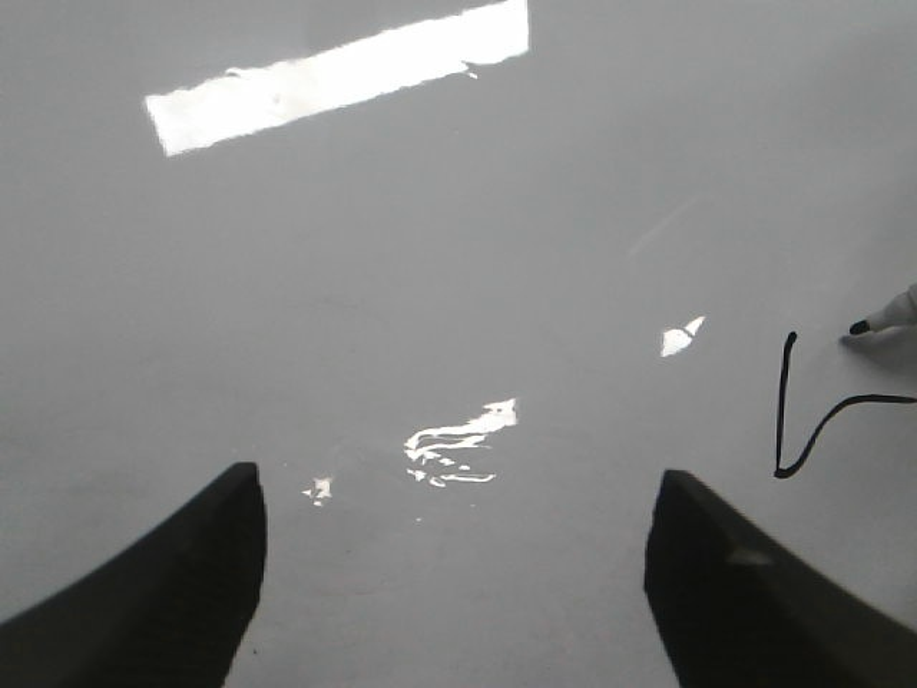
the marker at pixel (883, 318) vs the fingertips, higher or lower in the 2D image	higher
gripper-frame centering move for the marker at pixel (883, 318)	7 inches to the right and 1 inch down
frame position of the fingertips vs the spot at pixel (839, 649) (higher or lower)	higher
